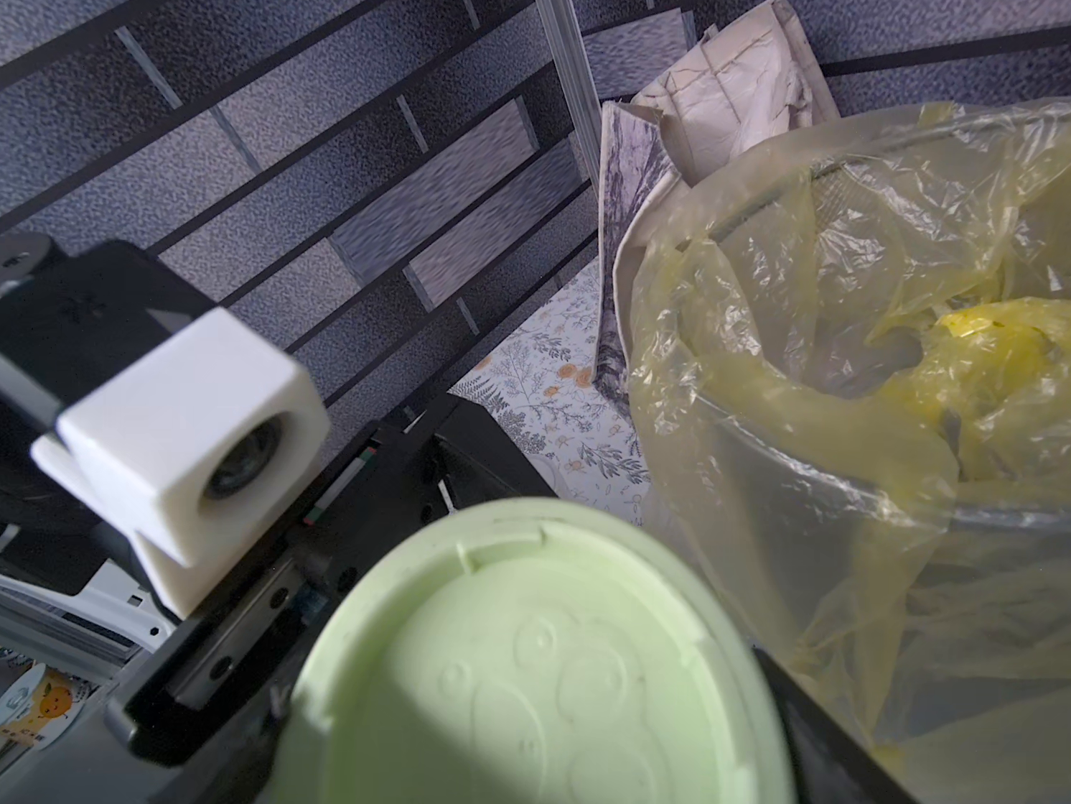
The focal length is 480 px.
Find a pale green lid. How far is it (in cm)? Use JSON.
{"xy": [532, 682], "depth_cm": 8.3}
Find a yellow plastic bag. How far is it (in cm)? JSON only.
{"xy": [920, 297], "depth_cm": 26.1}
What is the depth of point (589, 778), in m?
0.076
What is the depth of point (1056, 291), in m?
0.232
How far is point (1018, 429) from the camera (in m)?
0.186
